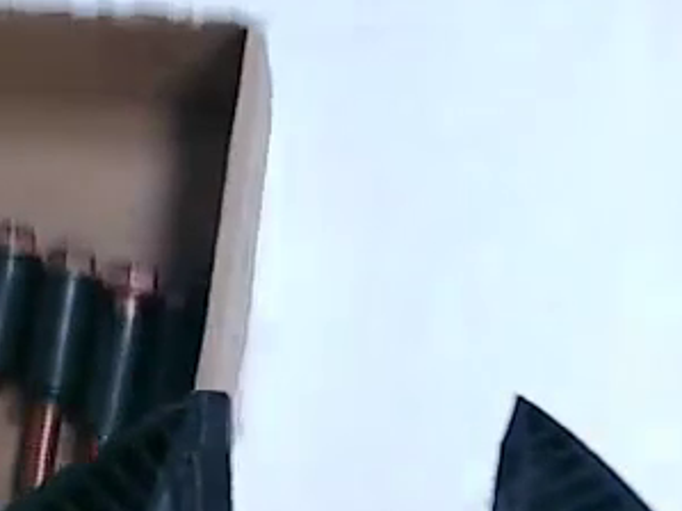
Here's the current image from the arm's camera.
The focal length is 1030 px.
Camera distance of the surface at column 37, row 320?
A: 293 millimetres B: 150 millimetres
A
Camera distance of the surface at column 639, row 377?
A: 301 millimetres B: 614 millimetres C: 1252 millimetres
A
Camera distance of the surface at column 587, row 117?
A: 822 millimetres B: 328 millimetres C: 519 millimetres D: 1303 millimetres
B
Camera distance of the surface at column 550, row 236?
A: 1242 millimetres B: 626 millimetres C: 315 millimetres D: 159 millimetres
C
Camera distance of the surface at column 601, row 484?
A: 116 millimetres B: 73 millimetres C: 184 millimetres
A
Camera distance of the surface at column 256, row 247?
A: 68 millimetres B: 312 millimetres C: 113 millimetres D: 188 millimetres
B
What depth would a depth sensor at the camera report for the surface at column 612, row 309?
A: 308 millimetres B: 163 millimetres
A
